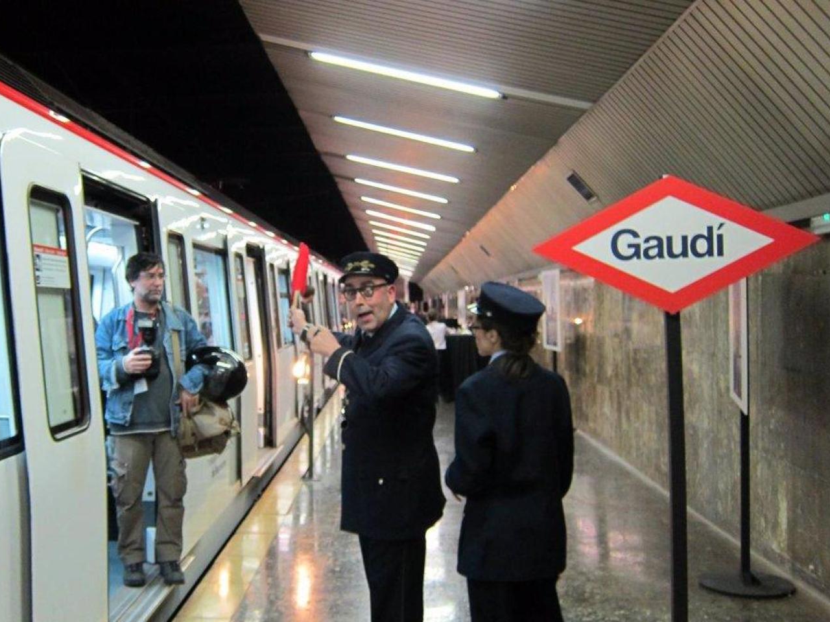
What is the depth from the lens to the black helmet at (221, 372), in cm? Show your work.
Edges: (187, 363), (244, 363)
Actual span across the line of sight ≈ 28.4 cm
Span in the image = 244 - 187 = 57 px
Focal length ≈ 1020 px
Distance = focal length · actual span / span in the image = 1020 · 28.4 / 57 = 508.2 cm
